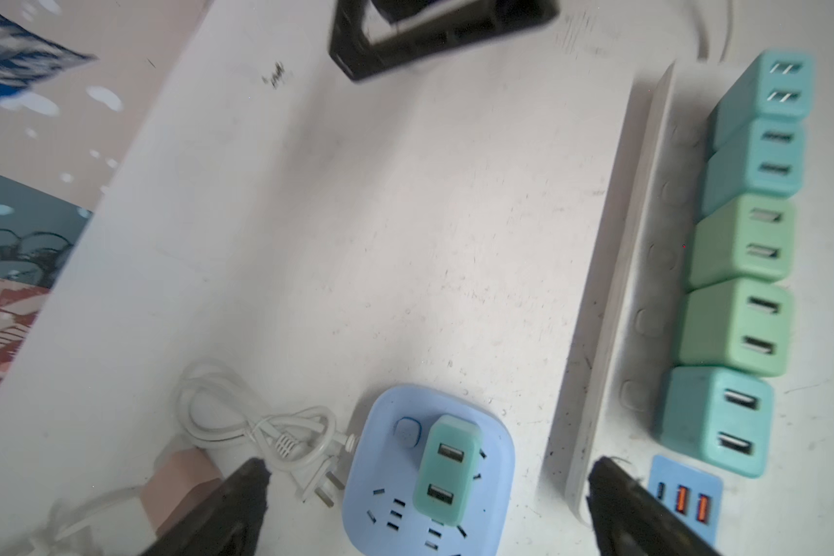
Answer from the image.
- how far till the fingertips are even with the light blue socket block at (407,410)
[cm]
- about 9.7 cm
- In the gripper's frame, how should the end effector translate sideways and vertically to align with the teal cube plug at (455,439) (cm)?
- right by 1.6 cm, down by 5.0 cm
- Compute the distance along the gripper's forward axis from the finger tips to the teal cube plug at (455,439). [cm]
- about 5.2 cm
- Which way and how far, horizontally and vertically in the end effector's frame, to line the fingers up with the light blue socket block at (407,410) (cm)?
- left by 1.1 cm, down by 7.8 cm
